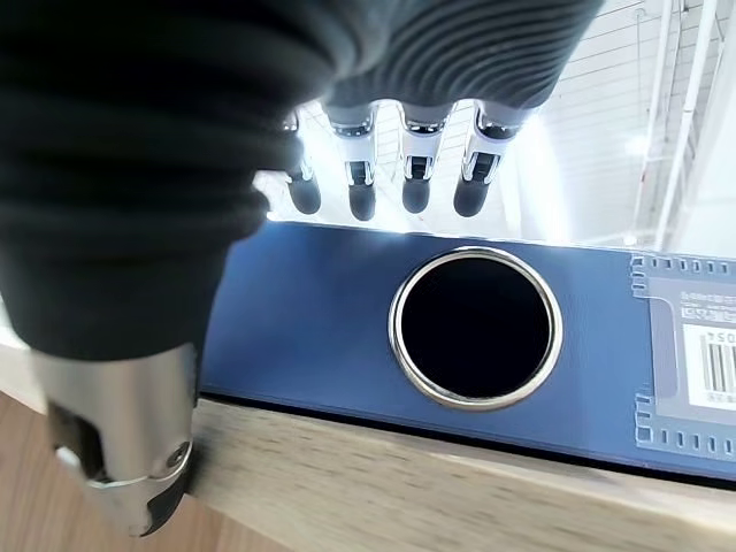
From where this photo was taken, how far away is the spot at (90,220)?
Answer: 4.7 cm
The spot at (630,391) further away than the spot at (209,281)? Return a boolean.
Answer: true
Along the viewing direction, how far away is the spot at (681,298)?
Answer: 10.6 cm
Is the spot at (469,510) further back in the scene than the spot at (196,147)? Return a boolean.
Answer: true
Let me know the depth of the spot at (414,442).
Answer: 9.3 cm
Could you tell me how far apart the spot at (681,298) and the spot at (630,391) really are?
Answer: 3.4 cm
